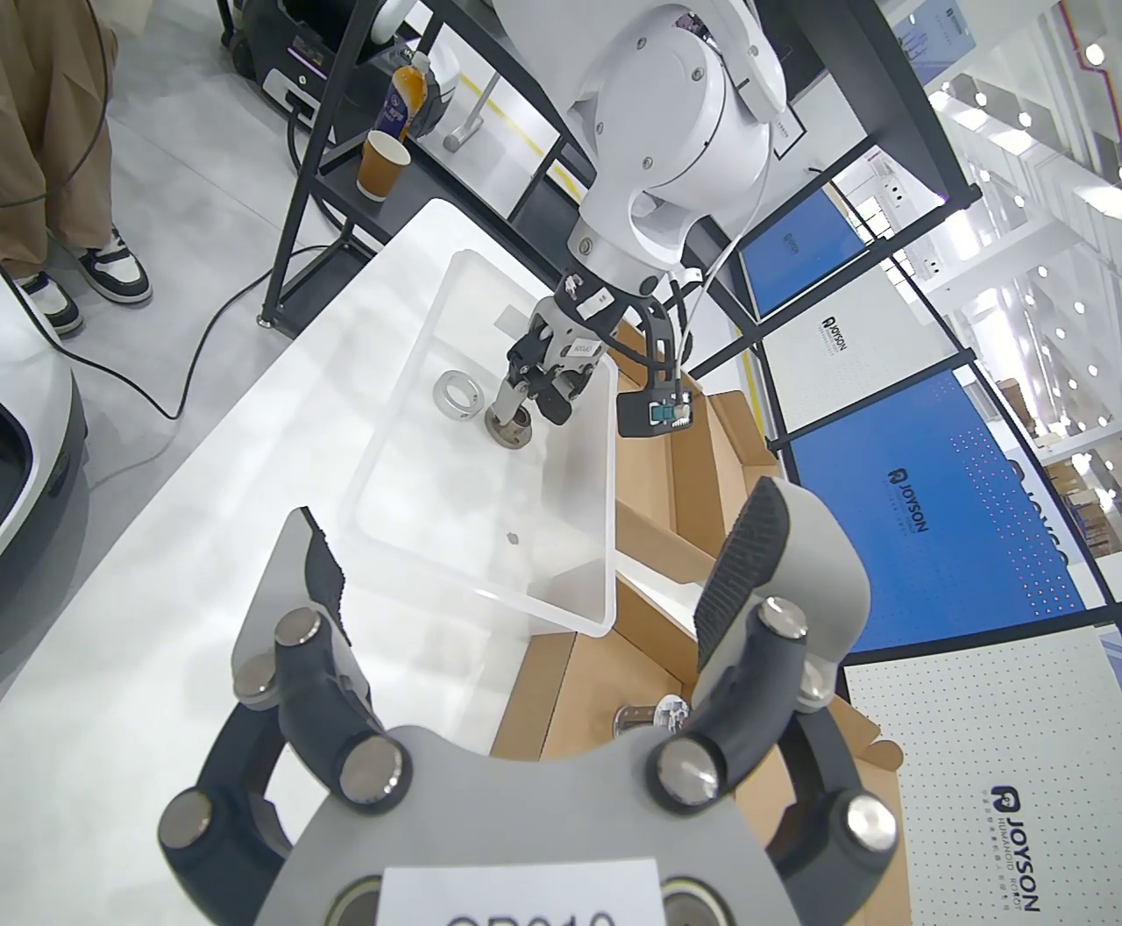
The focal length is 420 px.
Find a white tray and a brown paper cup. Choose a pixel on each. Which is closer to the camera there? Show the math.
White tray: pixel (458, 525), depth ≈ 34.9 cm
Brown paper cup: pixel (383, 155), depth ≈ 69.8 cm
Comparison: 34.9 < 69.8
Closer: white tray
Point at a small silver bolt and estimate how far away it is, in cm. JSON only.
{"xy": [687, 772], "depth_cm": 5.5}
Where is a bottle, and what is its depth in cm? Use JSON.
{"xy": [407, 91], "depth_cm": 70.0}
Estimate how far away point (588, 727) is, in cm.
34.6
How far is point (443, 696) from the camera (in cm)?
28.9
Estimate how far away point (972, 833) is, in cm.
112.3
